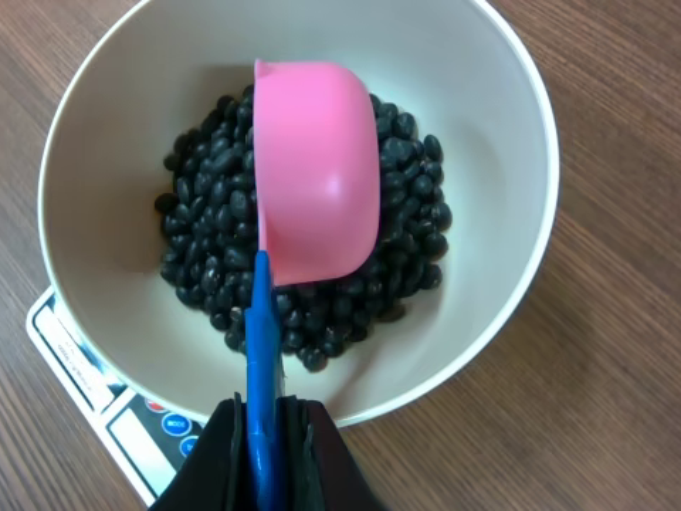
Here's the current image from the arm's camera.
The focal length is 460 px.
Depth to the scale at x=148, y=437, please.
Close to 22.0 centimetres.
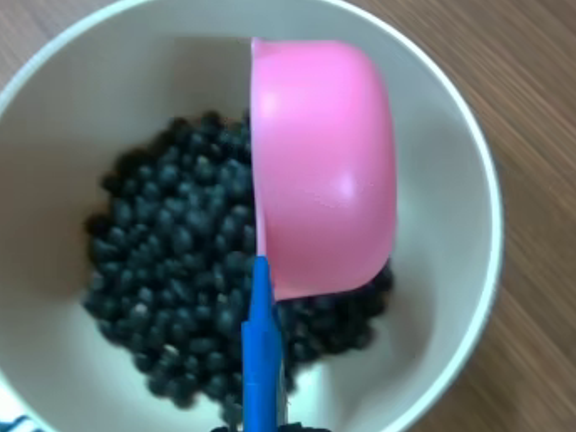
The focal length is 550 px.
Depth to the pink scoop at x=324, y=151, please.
Close to 12.3 centimetres.
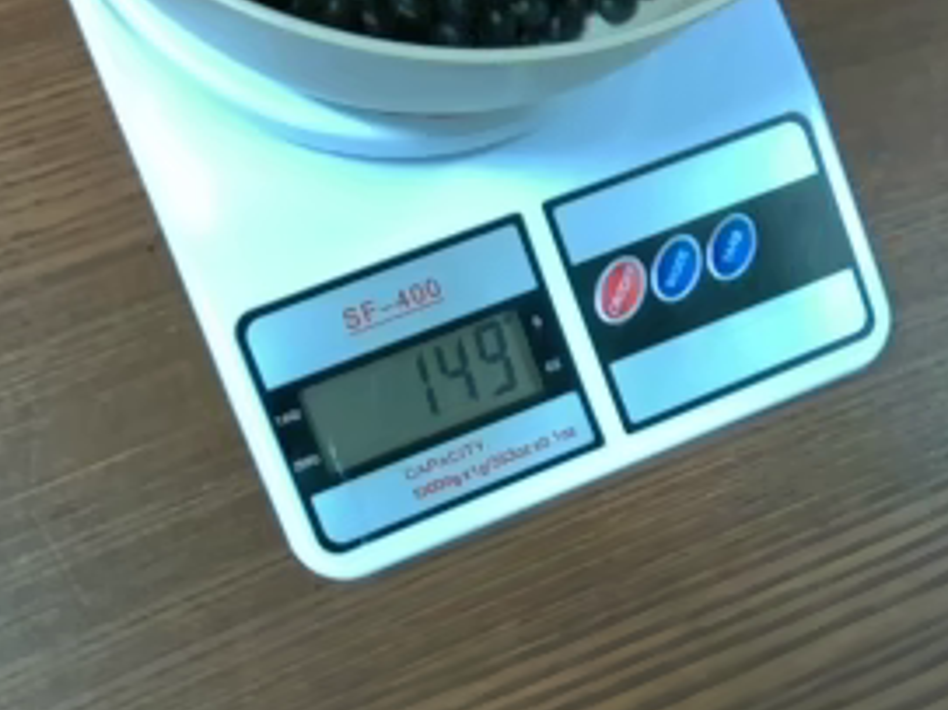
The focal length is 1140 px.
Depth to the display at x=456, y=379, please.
Close to 25.2 centimetres.
